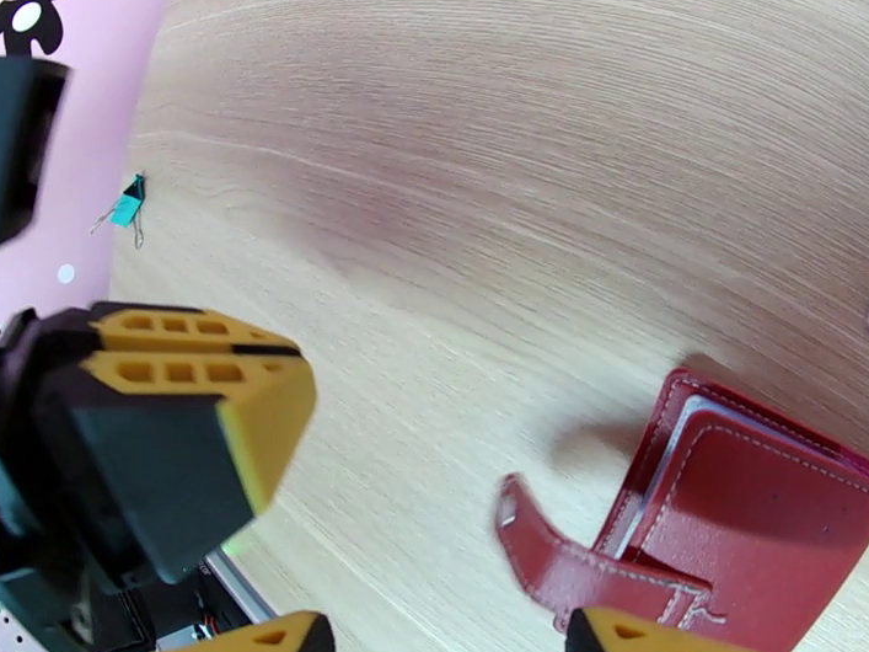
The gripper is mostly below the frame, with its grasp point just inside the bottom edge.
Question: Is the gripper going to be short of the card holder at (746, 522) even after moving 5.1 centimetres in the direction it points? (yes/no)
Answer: no

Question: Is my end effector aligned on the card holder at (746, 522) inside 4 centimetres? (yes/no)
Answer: no

